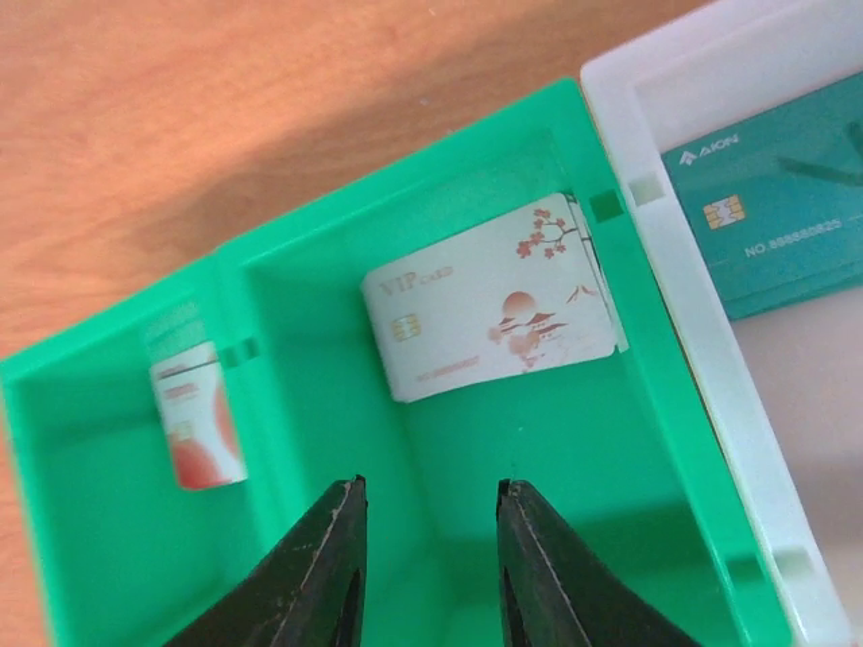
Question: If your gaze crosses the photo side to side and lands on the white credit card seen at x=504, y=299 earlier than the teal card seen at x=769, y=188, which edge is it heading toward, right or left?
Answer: Right

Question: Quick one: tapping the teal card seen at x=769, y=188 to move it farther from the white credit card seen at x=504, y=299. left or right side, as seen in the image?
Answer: Left

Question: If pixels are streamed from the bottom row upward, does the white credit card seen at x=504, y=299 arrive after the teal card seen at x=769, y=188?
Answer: No

